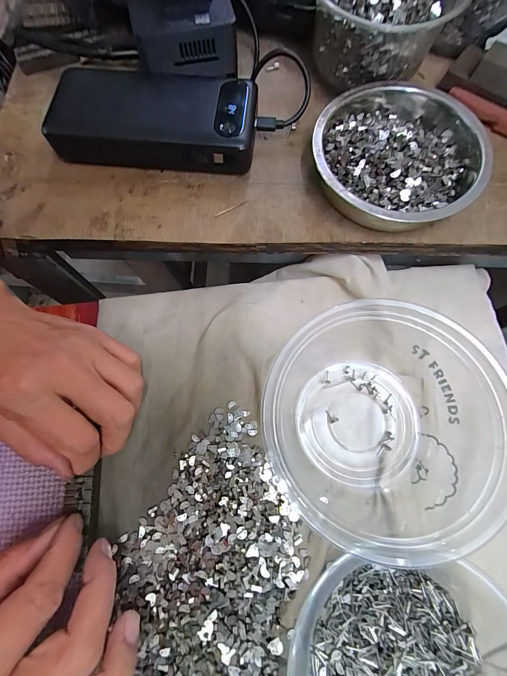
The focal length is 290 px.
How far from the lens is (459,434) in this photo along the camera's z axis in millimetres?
214

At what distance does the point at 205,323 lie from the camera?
9.06 inches

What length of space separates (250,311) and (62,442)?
0.147m

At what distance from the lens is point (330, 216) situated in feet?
0.745

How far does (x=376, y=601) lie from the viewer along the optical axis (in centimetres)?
16.5

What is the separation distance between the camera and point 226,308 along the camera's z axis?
0.772 feet

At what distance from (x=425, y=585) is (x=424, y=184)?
257mm

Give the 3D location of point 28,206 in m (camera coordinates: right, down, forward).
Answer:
(-0.177, -0.103, 0.232)

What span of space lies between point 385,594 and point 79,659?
16.0cm

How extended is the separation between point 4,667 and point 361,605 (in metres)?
0.174

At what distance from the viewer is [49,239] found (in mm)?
224

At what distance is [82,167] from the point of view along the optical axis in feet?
0.789

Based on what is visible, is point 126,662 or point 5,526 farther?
point 5,526

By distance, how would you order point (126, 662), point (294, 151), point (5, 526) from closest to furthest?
point (126, 662), point (5, 526), point (294, 151)

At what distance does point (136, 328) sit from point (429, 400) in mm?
234

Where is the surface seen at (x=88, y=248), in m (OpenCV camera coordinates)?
(-0.132, -0.071, 0.235)

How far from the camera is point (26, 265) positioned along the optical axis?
25.2 cm

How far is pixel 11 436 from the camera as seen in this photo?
0.541ft

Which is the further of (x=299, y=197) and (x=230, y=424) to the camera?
(x=299, y=197)

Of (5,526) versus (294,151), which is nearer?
(5,526)

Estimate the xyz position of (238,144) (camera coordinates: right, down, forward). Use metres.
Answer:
(-0.011, -0.140, 0.215)

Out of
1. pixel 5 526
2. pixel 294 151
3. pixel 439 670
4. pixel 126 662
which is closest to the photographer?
pixel 126 662

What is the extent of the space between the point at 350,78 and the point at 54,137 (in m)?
0.233
